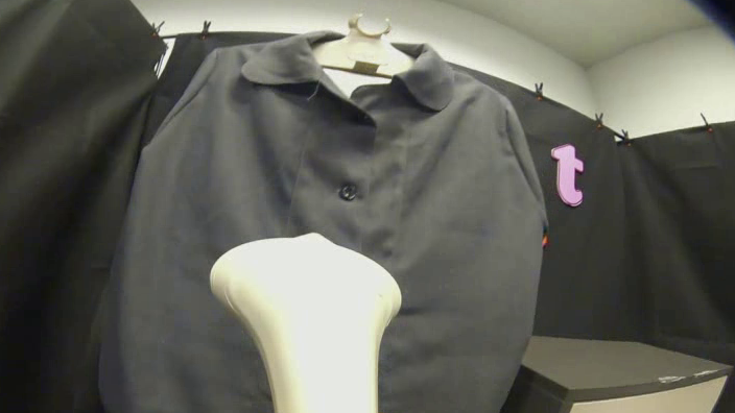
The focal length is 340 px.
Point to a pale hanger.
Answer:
(364,50)

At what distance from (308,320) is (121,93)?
111.3 centimetres

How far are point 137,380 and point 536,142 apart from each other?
1442mm

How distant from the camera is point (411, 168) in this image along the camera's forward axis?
35.7cm

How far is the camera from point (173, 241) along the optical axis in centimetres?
26.5

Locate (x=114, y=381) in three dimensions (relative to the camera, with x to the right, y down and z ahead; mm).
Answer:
(-239, 174, 214)

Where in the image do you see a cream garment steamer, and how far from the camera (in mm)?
[319, 383], 100 mm

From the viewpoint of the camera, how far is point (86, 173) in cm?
66.8

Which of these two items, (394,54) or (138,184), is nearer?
(138,184)

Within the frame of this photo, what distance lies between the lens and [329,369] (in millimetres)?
105

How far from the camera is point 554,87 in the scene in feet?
6.865

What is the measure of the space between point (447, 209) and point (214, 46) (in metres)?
1.242

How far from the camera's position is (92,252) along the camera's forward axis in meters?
0.689

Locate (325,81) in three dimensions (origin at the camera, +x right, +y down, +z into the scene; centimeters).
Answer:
(-4.2, -16.2, 35.6)

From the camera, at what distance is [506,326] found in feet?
1.010

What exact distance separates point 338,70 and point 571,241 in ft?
3.834

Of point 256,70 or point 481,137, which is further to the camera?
point 481,137

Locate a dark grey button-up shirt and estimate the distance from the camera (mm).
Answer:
[377, 237], 322 mm

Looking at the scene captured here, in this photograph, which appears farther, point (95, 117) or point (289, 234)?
point (95, 117)

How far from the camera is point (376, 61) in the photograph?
0.413m
